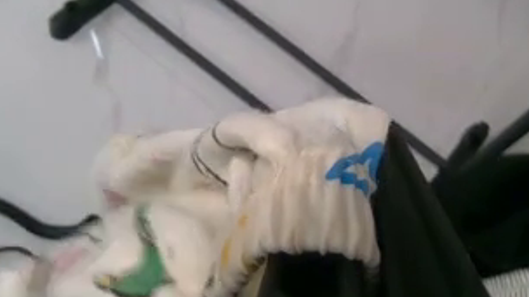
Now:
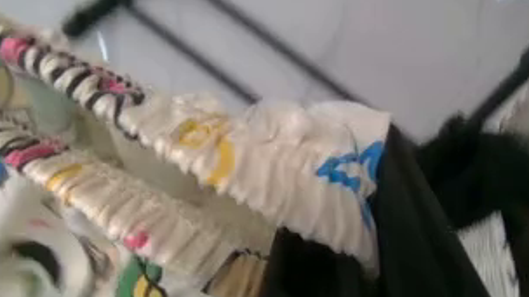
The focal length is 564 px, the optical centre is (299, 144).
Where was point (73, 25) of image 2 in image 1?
[64, 22]
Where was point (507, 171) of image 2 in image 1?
out of view
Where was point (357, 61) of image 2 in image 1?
[373, 64]
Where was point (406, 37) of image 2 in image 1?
[424, 38]
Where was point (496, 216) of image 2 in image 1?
out of view
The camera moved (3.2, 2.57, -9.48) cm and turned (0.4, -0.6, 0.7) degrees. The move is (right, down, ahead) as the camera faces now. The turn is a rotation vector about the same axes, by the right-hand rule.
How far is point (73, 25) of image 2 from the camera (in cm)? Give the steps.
Same point in image 1: (64, 22)
Lens distortion: small
Corrected for the turn = (64, 22) rotated by (-0.4, 0.6, -0.7) degrees = (70, 29)
Disparity in y = 29 - 25 = 4 px, too small to triangulate
Depth ≈ 109.0 cm
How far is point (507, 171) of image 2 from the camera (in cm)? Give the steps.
Same point in image 1: out of view, so can't triangulate
Depth ≈ 56.2 cm
